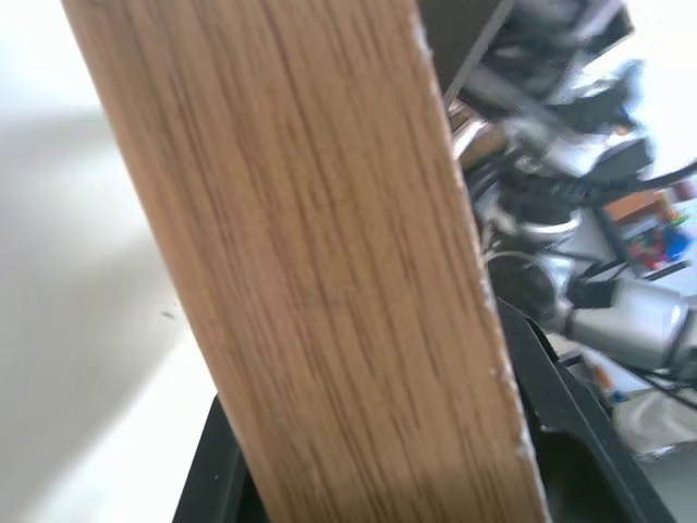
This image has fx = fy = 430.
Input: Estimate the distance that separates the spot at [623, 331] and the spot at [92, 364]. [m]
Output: roughly 0.344 metres
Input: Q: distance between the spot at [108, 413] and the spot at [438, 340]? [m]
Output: Straight line: 0.158 metres.
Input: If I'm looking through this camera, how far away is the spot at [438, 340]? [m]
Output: Depth: 0.056 metres.
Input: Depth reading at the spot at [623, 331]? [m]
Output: About 0.320 metres from the camera.
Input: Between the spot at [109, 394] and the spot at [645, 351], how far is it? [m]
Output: It's about 0.347 metres.
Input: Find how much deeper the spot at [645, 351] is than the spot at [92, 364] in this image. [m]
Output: About 0.147 metres.
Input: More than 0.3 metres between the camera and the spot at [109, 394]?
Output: no
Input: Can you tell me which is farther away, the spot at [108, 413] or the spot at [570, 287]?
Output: I'd go with the spot at [570, 287].
